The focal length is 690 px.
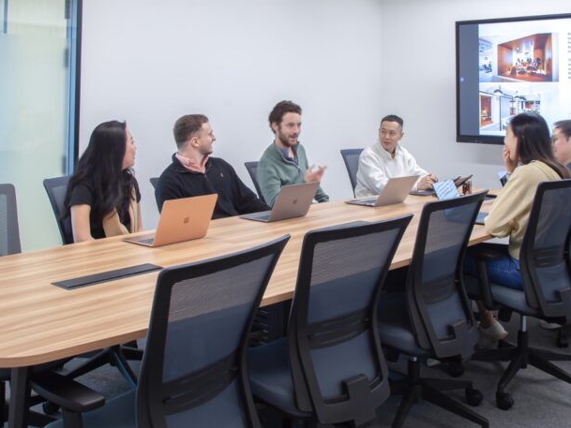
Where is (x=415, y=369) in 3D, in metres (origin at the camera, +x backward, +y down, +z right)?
(-3.12, 0.69, 0.58)

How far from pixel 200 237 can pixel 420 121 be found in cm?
413

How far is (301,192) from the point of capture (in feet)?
11.9

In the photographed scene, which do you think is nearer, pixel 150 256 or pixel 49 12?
pixel 150 256

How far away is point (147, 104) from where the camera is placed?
4878mm

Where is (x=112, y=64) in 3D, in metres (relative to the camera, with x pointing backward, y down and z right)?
(-4.64, -1.02, -1.17)

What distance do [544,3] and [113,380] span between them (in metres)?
4.75

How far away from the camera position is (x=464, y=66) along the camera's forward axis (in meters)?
6.18

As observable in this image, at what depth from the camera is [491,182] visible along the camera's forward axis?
6.42m

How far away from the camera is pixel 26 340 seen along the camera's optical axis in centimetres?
177

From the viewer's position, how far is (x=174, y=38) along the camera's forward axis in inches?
197

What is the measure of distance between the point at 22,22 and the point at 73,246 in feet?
6.45

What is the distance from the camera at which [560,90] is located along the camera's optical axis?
569cm

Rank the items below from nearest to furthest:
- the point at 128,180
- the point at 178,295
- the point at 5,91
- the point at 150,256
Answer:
the point at 178,295 < the point at 150,256 < the point at 128,180 < the point at 5,91

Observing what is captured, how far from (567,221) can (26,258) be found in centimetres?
242

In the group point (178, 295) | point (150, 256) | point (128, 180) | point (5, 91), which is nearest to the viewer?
point (178, 295)

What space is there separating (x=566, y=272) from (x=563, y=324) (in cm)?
28

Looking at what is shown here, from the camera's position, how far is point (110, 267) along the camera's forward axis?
2579 mm

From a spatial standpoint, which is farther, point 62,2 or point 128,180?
point 62,2

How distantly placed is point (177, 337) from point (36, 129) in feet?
10.1

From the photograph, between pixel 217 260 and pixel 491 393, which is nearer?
pixel 217 260

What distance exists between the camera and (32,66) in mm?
4285

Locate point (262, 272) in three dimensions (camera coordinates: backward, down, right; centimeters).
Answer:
(-184, 15, -6)
